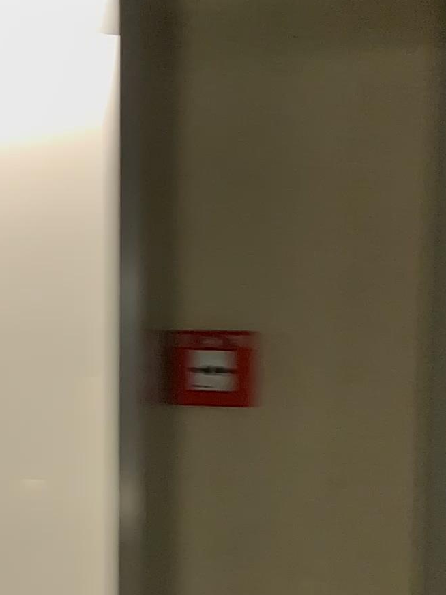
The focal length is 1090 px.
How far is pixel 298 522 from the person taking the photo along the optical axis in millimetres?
1891

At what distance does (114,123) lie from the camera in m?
1.95

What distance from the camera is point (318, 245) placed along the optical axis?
1887 mm

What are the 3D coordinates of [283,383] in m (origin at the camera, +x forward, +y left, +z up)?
(1.90, -0.10, -0.15)

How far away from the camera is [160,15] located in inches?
74.1

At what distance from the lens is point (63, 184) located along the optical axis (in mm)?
2005

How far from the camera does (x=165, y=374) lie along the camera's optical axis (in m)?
1.87

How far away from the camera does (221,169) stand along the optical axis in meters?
1.94

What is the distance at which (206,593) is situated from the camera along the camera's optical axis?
6.37 ft

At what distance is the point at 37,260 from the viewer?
6.63 feet

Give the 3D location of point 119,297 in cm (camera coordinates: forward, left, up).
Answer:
(195, 18, 0)
